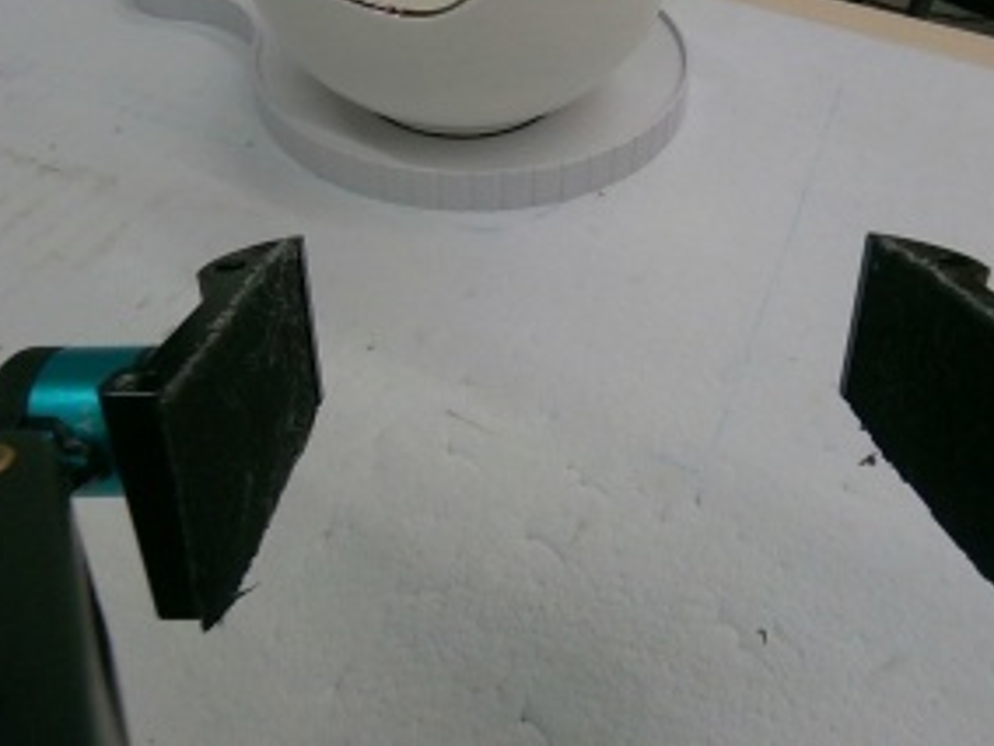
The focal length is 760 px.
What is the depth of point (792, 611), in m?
0.16
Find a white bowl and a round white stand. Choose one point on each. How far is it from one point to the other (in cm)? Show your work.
White bowl: at (456, 12), depth ≈ 19.2 cm
Round white stand: at (586, 145), depth ≈ 25.5 cm
Offset across the image ≈ 4.3 cm
Depth offset = 25.5 - 19.2 = 6.3 cm
Total distance = √(offset across the image² + depth offset²) = √(4.3² + 6.3²) = 7.6 cm
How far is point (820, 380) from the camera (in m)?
0.21
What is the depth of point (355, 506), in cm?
17.7
